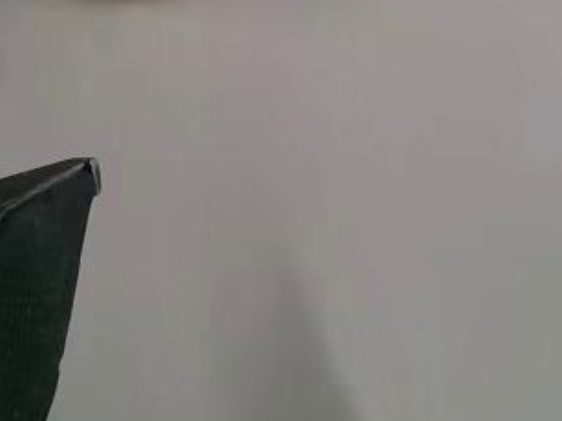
Question: Find which of the point at x=64, y=171 and the point at x=231, y=279 lies farther from the camera.
Options: the point at x=64, y=171 | the point at x=231, y=279
Answer: the point at x=231, y=279

Question: How far does the point at x=328, y=339 lie from the point of view of this shot?
Options: 1.55 m | 0.75 m | 0.36 m | 0.18 m
Answer: 0.18 m

Question: closer one? the point at x=271, y=354 / the point at x=130, y=26
Options: the point at x=271, y=354 | the point at x=130, y=26
Answer: the point at x=271, y=354

Question: please estimate depth for the point at x=293, y=352
Options: 0.10 m | 0.17 m | 0.06 m
Answer: 0.17 m

Question: Report the depth value at the point at x=288, y=414.
Options: 0.05 m | 0.16 m | 0.03 m | 0.09 m
Answer: 0.16 m

